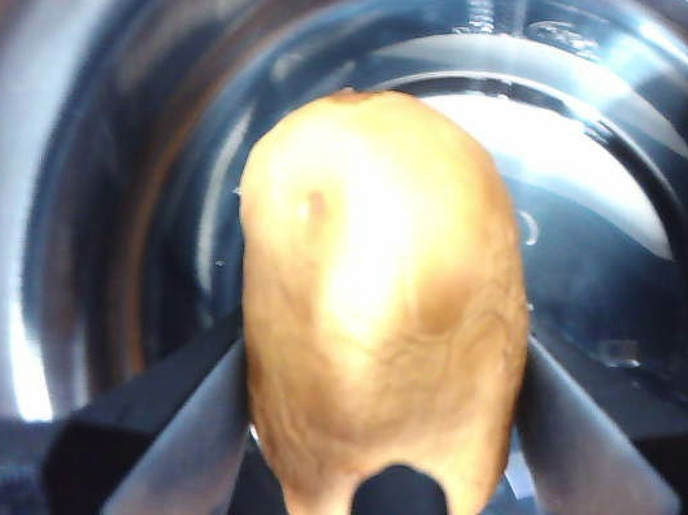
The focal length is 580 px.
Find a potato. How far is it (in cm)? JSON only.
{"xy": [382, 308], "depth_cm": 7.8}
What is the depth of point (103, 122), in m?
0.131
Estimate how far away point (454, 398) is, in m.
0.085
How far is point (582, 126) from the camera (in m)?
0.176
